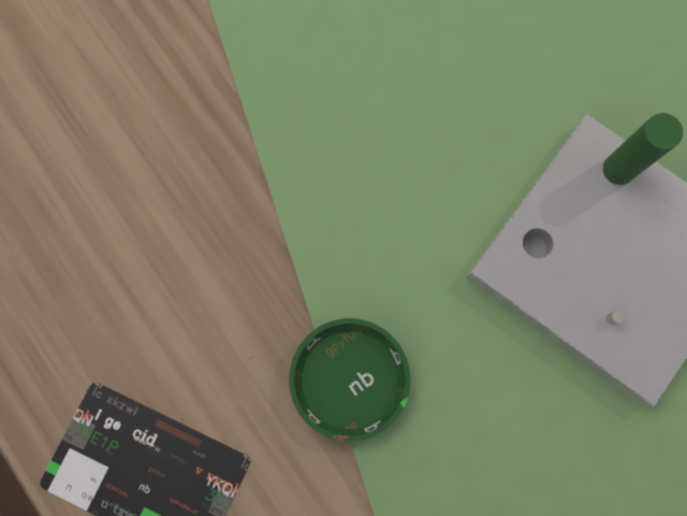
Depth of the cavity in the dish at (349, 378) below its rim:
9 mm
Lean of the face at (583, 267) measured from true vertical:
90°
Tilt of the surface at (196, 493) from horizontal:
0°
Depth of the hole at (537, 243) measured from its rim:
13 mm
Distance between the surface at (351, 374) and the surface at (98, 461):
126 mm
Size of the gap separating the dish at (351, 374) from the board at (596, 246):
47 mm
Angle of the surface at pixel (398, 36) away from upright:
90°
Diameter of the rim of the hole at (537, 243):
15 mm
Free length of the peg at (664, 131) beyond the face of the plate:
52 mm
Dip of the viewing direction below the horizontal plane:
79°
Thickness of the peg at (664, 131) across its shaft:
16 mm
